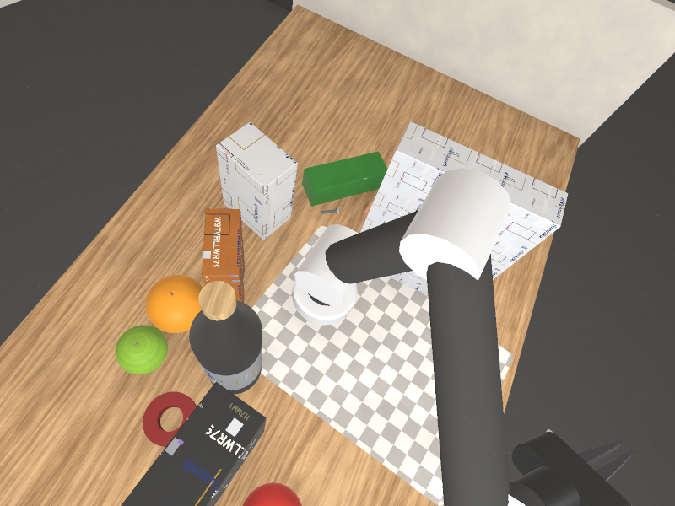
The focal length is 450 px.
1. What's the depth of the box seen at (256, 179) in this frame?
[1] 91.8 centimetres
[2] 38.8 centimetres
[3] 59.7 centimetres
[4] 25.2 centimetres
3
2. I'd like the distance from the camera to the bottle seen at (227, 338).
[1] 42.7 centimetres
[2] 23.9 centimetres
1
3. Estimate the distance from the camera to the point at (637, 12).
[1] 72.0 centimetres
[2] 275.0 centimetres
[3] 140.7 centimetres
1
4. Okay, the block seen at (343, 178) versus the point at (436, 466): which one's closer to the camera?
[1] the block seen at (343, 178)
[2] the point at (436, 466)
2
